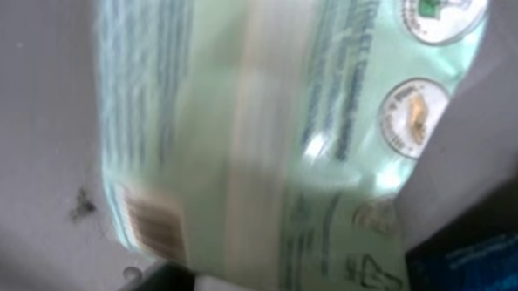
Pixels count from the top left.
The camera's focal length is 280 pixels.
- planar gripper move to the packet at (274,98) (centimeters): 0.1 left; 4.7 up
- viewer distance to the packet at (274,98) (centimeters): 9.9
